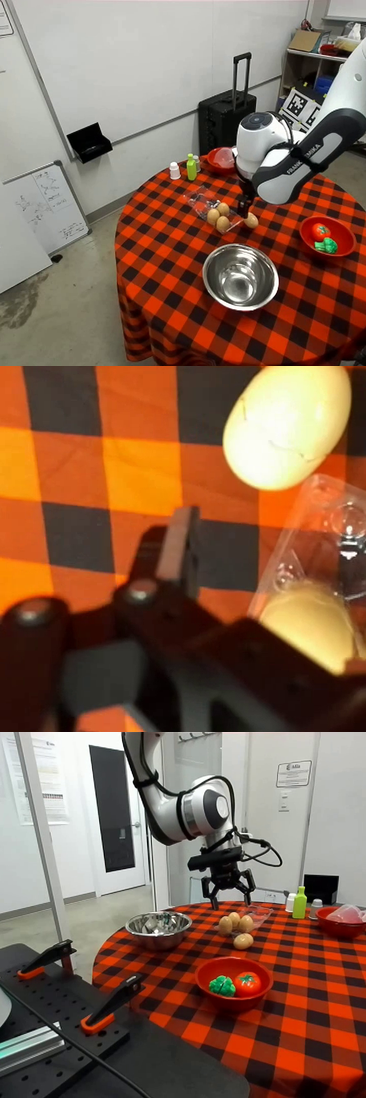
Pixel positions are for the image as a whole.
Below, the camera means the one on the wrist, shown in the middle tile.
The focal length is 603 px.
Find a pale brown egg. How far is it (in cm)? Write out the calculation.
Location: (286, 420)
Opposite edges: (245, 389), (331, 450)
Size in pixels = sqrt((331 - 245)**2 + (450 - 389)**2) = 105 px
Real size ~ 4.3 cm
Depth = focal length * real size / size in pixels = 603 * 4.3 / 105 = 24.7 cm
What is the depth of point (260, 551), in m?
0.310
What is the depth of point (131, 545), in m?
0.328
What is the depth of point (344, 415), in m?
0.243
